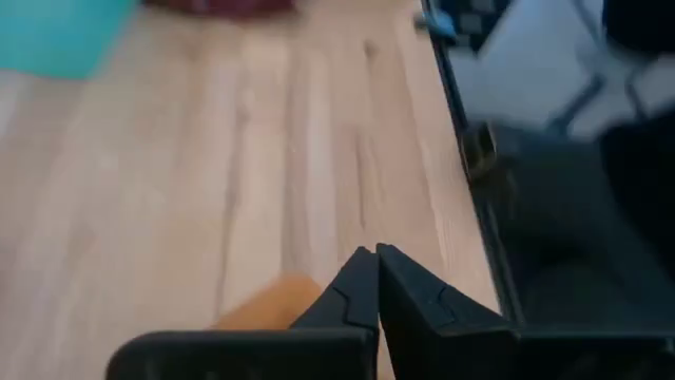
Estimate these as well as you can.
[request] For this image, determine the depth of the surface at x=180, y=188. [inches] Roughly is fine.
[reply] about 11 inches
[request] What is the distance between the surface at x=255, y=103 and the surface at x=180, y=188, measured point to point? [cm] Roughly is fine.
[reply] about 12 centimeters
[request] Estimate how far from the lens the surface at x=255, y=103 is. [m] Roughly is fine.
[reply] about 0.35 meters
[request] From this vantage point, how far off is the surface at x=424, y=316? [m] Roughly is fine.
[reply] about 0.06 meters
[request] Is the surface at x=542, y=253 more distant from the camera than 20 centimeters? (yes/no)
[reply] yes
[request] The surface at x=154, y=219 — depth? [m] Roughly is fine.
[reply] about 0.28 meters
